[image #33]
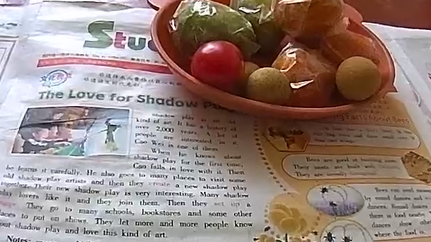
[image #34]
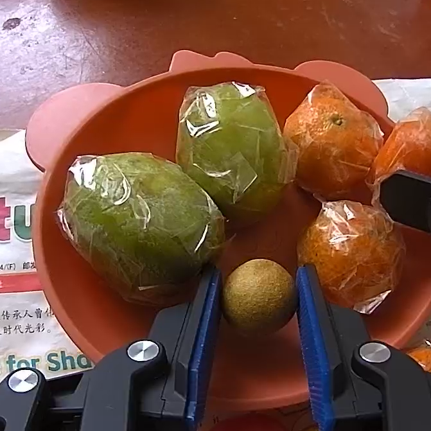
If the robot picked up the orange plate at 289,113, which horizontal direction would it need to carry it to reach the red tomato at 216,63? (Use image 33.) left
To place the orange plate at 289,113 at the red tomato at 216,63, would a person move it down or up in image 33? up
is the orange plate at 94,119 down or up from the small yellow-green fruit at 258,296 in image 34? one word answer up
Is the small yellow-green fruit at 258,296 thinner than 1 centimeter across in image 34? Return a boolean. false
